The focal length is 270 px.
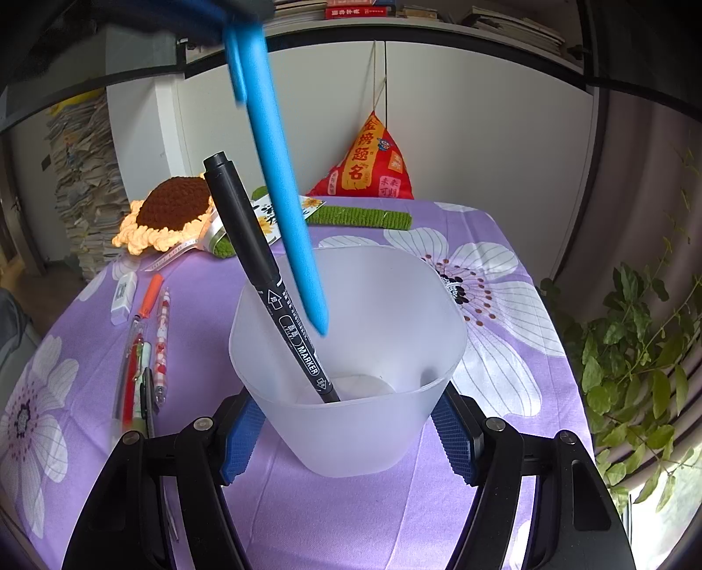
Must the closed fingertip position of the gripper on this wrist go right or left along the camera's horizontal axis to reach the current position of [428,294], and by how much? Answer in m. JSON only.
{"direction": "right", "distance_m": 0.031}

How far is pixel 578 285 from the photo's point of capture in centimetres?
56.5

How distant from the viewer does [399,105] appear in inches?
17.39

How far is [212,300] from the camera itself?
22.5 cm

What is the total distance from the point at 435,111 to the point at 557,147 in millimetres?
308

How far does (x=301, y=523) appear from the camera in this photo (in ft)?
0.319

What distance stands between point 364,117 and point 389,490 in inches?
23.35

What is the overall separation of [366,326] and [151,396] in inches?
6.08

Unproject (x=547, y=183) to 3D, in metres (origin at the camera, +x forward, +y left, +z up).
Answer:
(0.477, -0.476, 0.279)

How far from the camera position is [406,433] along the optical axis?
9.0 centimetres

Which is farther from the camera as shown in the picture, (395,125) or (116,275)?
(395,125)

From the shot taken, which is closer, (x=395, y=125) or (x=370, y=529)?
(x=370, y=529)

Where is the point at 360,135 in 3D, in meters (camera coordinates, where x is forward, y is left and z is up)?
(0.433, -0.022, 0.303)

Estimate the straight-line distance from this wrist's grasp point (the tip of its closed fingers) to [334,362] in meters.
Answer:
0.021

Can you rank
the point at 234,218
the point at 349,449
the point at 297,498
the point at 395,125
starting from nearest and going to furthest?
the point at 234,218, the point at 349,449, the point at 297,498, the point at 395,125

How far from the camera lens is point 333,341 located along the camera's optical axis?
0.139 meters

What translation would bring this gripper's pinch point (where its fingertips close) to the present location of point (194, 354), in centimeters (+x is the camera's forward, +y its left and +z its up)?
(4.9, 11.9, -0.5)

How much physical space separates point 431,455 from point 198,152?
0.760 metres

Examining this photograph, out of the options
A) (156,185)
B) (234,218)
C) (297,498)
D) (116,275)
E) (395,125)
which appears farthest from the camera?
(156,185)

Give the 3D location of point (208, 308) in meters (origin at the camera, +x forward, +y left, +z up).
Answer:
(0.217, 0.124, -0.007)

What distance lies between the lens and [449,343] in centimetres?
9.2

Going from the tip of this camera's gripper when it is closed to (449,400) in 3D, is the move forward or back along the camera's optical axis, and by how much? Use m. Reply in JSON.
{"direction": "back", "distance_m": 0.040}

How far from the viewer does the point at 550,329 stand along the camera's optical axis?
18.3 cm

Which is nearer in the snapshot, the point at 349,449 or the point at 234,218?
the point at 234,218

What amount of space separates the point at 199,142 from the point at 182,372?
0.633 m

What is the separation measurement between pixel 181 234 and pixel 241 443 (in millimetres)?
288

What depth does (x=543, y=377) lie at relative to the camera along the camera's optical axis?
15.1 centimetres
